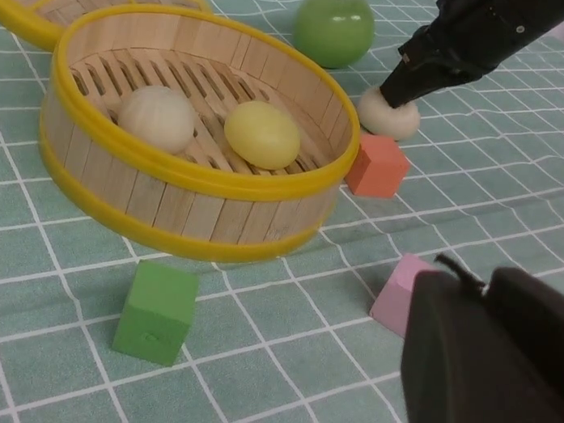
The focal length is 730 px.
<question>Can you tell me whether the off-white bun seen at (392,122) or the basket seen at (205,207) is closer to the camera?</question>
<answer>basket</answer>
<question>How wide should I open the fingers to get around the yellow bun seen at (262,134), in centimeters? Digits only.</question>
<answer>5</answer>
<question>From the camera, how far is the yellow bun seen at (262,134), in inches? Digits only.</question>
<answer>19</answer>
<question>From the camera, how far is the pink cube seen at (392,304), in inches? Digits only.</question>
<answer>17</answer>
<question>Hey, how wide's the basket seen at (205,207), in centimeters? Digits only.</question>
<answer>20</answer>
